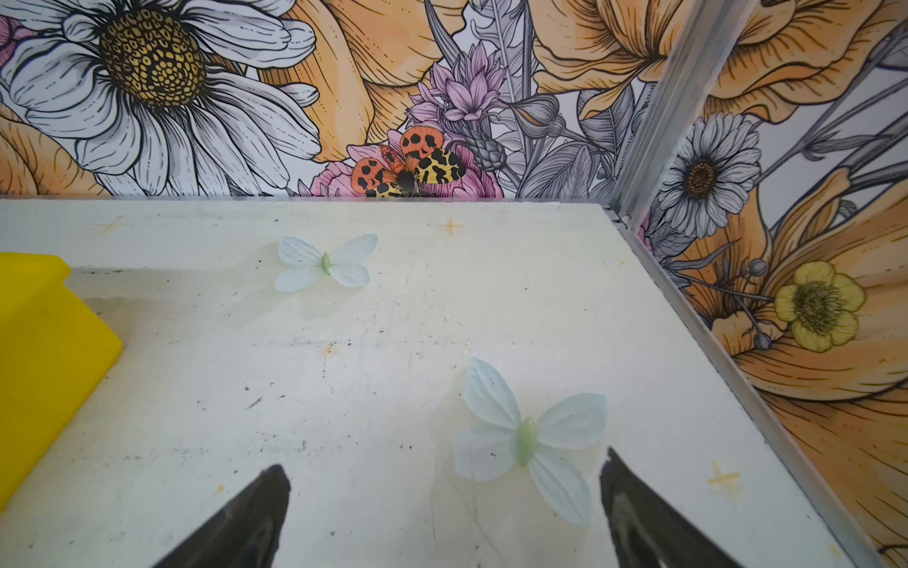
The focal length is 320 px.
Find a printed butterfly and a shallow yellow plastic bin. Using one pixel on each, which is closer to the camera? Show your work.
Printed butterfly: at (423, 164), depth: about 42.0 cm
Shallow yellow plastic bin: at (71, 359), depth: about 20.5 cm
Depths: 20.5 < 42.0
Answer: shallow yellow plastic bin
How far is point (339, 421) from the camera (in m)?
0.216
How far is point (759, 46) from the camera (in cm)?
28.4
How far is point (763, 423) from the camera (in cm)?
22.7
